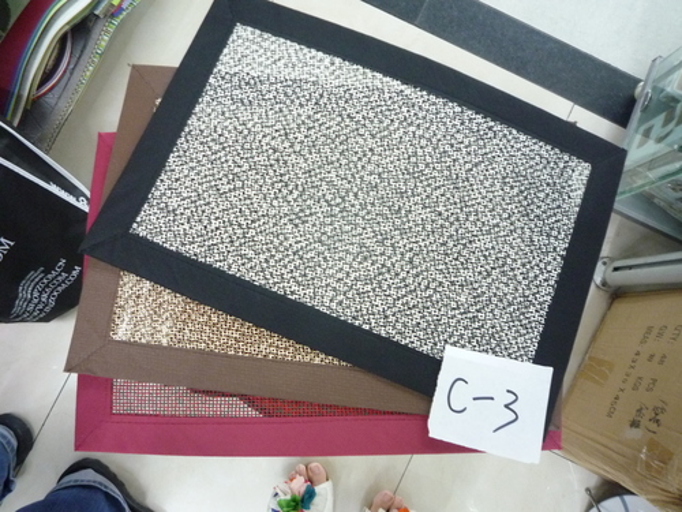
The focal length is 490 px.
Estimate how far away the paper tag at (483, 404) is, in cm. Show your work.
Edges: (434, 393), (546, 416)
Physical size ≈ 20.0 cm
Apparent size = √((546 − 434)² + (416 − 393)²) = 114 px
Depth = focal length × physical size / apparent size = 490 × 20.0 / 114 = 86.0 cm
